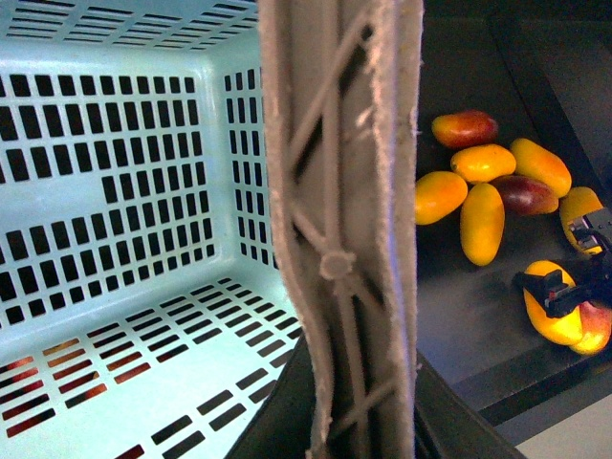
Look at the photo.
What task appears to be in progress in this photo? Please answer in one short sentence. A robot appears to be picking up yellow and red fruits and sorting them near a basket.
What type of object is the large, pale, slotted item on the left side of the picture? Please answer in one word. Basket
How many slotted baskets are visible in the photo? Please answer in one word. One
What's the spatial distance between the mango @ (557,329) and the surface at (37,132)? 610 mm.
Would you say the surface at (126,44) is behind the mango @ (557,329), depth-wise, from the camera's view? No.
How far back from the lens is the surface at (18,442)? 219 mm.
